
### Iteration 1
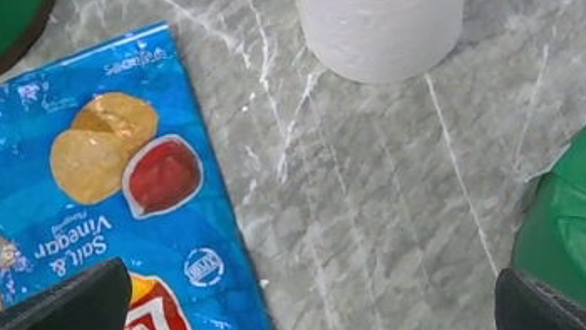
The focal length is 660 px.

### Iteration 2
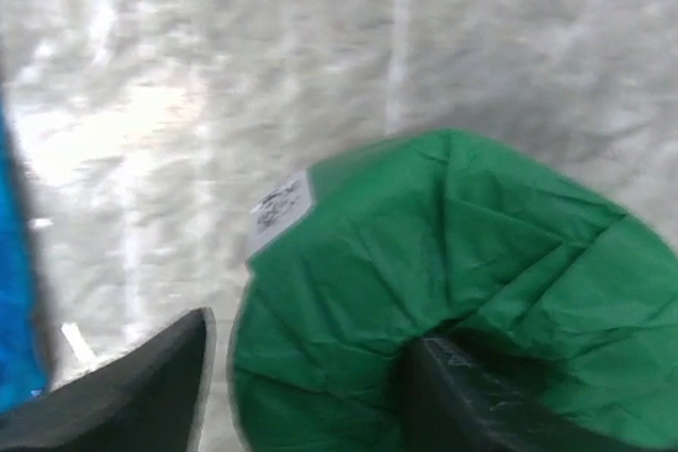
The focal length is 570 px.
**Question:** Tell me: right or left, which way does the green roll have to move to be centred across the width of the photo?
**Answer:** left

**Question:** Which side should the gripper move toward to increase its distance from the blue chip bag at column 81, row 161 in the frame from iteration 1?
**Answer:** right

